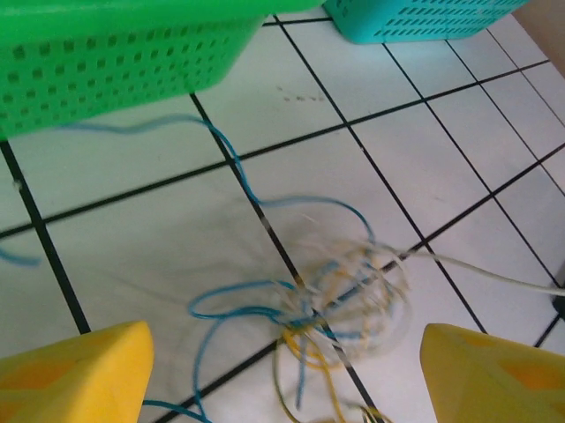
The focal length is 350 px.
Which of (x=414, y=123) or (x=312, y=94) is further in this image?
(x=414, y=123)

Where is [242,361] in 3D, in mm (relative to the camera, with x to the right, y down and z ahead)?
(-18, 69, 163)

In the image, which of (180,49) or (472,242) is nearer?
(180,49)

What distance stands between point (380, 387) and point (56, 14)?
0.669 ft

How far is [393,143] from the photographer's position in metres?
0.27

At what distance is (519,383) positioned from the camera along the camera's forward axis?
2.47 inches

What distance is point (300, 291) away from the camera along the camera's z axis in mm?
189

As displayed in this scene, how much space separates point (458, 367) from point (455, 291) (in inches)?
6.82

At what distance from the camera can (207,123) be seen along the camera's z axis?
20.9 centimetres

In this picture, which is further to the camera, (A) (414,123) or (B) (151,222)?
(A) (414,123)

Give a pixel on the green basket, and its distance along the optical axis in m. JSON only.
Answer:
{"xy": [116, 62], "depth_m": 0.138}

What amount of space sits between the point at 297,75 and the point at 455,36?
22.1 cm

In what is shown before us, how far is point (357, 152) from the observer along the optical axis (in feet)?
0.82

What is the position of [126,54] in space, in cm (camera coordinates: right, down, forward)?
(-6.1, -6.3, 13.6)

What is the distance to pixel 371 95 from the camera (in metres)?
0.28

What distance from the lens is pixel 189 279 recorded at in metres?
0.17

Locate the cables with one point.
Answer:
[344, 300]

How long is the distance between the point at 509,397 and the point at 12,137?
20.8 cm

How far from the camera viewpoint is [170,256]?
170 mm
